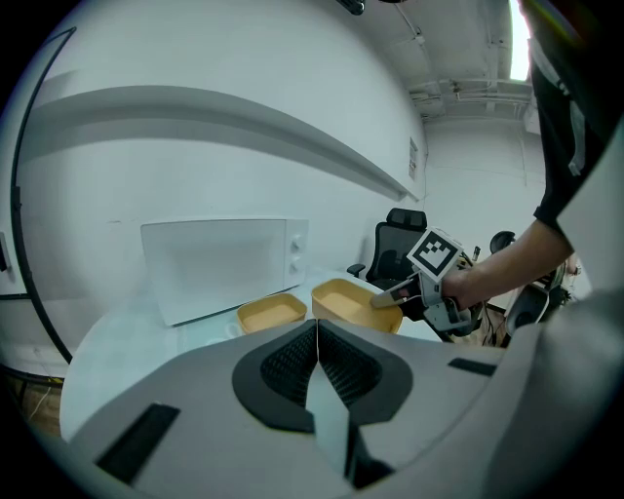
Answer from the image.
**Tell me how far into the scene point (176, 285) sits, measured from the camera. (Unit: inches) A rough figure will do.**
10 inches.

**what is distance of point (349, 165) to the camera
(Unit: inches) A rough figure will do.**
42 inches.

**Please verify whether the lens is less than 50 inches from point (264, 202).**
Yep.

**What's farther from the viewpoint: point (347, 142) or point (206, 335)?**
Point (347, 142).

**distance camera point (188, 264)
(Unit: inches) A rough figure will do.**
10 inches.

